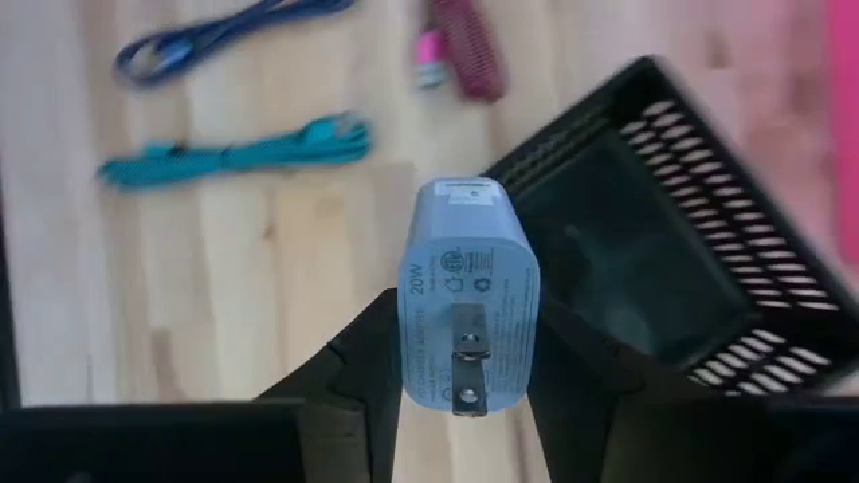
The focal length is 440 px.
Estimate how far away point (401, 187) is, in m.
0.252
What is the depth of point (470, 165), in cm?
24.7
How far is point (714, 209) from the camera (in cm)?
20.4
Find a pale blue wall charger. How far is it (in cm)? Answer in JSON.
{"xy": [469, 290], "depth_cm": 8.6}
